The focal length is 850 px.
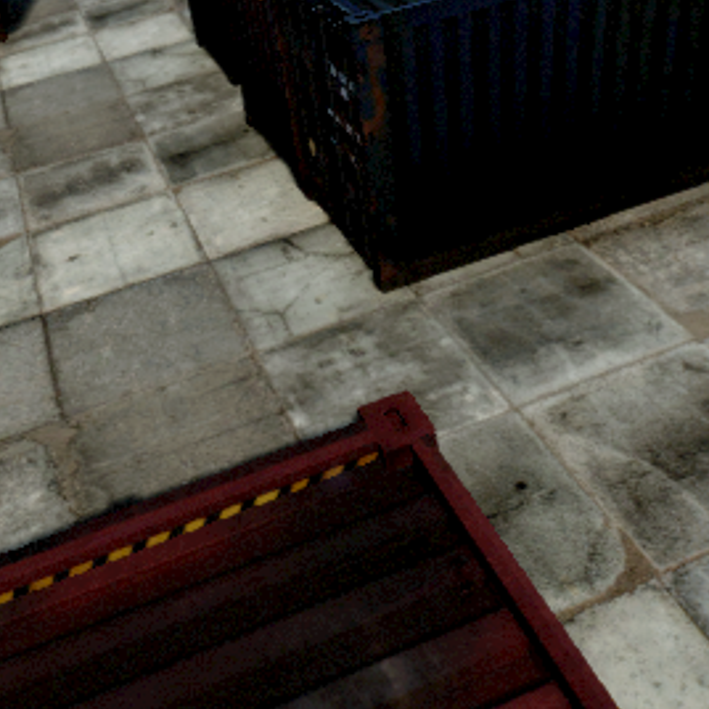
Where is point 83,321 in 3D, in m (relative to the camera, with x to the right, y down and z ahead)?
(-3.15, -0.40, 9.56)

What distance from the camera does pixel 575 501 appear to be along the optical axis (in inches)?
276

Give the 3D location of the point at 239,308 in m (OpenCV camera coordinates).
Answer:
(-1.32, -0.54, 9.43)

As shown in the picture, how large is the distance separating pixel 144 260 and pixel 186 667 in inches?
315

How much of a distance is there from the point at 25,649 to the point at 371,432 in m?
1.58

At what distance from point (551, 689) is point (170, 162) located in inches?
427

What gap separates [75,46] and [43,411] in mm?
11238

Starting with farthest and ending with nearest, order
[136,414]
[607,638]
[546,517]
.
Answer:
[136,414] > [546,517] > [607,638]

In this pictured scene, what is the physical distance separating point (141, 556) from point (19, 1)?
807 inches

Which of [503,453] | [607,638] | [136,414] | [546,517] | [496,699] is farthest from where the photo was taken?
[136,414]

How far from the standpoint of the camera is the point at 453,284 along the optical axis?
9340 millimetres

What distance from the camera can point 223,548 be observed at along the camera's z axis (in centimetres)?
341

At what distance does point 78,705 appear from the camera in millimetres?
2944

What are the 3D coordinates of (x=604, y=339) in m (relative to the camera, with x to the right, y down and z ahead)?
(2.40, -0.17, 8.41)

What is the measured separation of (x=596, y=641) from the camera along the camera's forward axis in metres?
6.09

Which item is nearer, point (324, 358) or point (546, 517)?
point (546, 517)

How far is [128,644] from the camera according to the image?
3.11m

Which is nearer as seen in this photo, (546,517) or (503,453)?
(546,517)

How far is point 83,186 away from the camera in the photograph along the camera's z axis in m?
12.1

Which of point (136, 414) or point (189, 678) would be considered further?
point (136, 414)

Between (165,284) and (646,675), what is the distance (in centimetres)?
655

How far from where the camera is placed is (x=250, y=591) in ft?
10.6

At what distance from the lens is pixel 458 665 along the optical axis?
293 centimetres
